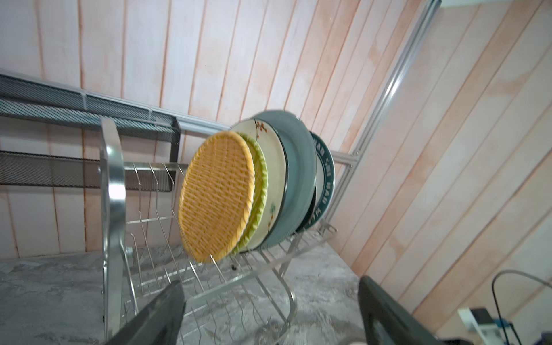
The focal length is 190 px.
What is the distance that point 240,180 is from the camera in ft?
0.804

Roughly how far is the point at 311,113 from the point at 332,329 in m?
0.634

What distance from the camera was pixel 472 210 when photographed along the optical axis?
581 millimetres

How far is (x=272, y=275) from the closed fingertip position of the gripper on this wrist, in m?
0.602

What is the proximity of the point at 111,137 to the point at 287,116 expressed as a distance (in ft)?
0.739

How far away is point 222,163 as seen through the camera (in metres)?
0.280

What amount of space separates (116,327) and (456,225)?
853 mm

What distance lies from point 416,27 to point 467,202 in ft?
1.952

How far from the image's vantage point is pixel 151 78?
444mm

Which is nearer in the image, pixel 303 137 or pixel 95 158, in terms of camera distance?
pixel 303 137

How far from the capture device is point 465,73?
0.614 meters

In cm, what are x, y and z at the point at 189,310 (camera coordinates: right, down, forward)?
(-19.2, 29.5, 46.0)

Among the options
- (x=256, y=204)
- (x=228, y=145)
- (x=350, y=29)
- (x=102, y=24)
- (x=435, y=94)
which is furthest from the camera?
(x=435, y=94)

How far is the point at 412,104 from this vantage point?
0.725 m

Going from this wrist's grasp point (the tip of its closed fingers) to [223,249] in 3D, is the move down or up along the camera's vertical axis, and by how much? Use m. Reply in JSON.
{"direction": "down", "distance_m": 0.030}

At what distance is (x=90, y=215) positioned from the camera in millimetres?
499

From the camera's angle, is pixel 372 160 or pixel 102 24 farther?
pixel 372 160

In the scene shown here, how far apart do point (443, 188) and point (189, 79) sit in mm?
835

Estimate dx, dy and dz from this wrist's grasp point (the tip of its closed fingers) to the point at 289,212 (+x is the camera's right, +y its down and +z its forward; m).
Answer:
(0.026, -0.007, 0.172)

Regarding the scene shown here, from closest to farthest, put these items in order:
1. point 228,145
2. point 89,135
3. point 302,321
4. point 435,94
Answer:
1. point 228,145
2. point 89,135
3. point 302,321
4. point 435,94

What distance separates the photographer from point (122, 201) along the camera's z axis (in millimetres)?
176

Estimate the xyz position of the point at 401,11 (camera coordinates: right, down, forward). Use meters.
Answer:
(0.447, -0.532, 0.659)

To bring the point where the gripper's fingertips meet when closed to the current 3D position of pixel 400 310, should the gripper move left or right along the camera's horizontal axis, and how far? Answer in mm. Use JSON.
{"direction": "right", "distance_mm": 48}

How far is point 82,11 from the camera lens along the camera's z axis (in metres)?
0.355

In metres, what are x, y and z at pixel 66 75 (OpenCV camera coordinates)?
(-0.399, -0.189, 0.378)

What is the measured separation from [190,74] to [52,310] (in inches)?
21.72

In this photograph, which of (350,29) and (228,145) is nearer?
(228,145)
